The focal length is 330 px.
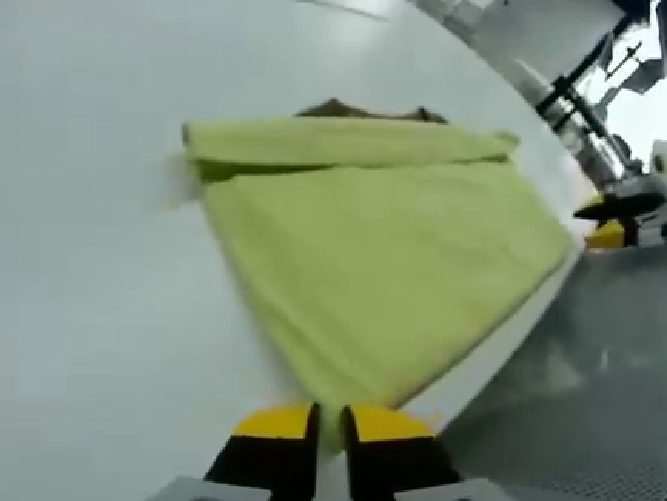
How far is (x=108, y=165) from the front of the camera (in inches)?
5.73

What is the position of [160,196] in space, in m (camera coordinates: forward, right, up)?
(0.151, -0.089, 0.029)

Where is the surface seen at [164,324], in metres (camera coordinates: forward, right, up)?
(0.121, -0.071, -0.030)

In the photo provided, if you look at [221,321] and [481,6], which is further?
[481,6]

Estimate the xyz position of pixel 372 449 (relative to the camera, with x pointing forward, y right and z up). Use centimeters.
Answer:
(8.0, 1.1, -5.6)

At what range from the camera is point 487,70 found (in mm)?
731

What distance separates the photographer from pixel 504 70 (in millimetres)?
3951

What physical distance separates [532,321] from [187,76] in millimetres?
333

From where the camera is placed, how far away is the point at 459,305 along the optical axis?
0.187m

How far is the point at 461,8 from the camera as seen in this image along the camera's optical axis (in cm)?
287.4

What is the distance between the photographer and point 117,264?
12.4 centimetres

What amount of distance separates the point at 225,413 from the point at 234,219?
92mm

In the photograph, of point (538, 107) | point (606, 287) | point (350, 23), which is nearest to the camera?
point (606, 287)

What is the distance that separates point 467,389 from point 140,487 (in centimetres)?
17.1

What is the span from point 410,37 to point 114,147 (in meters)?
0.604

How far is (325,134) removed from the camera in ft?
0.689

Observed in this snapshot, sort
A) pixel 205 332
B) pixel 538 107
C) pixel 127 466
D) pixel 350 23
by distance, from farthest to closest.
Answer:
pixel 538 107
pixel 350 23
pixel 205 332
pixel 127 466

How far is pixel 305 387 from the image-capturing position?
0.130 m

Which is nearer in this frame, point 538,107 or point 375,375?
point 375,375

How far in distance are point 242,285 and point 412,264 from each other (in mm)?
98

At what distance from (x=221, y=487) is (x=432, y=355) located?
5.00 inches

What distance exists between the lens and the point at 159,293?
126 millimetres

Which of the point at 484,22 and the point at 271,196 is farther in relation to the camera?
the point at 484,22
